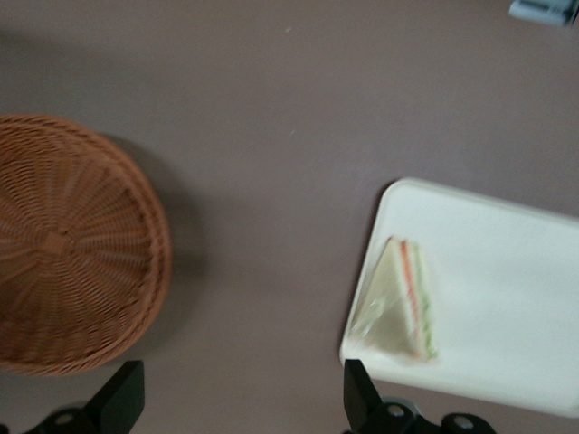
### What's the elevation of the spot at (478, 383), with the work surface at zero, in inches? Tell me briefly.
Its height is 0.0 inches.

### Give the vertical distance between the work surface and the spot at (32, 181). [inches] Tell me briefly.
It's 0.8 inches up.

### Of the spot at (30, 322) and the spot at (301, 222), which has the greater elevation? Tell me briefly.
It's the spot at (30, 322).

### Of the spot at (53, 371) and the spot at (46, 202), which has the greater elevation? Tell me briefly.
It's the spot at (53, 371).

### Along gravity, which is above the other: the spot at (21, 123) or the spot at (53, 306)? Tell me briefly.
The spot at (21, 123) is higher.

